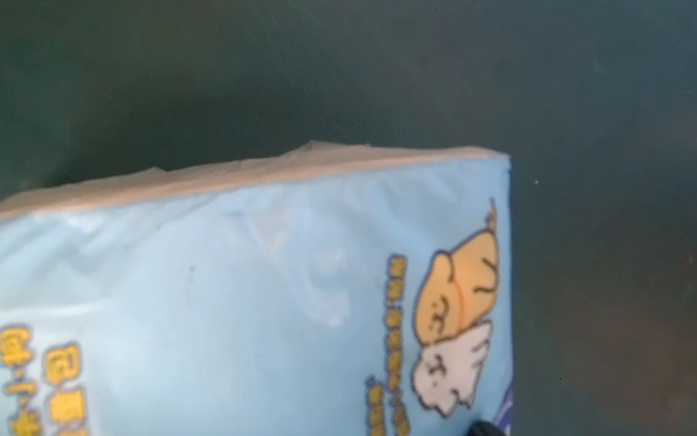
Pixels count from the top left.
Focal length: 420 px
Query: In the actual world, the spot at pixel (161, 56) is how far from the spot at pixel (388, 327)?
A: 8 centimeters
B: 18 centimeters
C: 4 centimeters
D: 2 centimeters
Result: A
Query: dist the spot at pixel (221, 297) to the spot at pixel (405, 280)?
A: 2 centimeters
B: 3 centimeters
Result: B
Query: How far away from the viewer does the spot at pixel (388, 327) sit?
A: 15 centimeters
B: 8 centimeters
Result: B
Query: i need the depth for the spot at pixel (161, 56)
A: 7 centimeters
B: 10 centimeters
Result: B
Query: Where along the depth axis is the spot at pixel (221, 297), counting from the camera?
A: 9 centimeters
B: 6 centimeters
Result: B
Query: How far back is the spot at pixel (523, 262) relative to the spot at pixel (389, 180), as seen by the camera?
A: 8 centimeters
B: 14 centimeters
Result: A
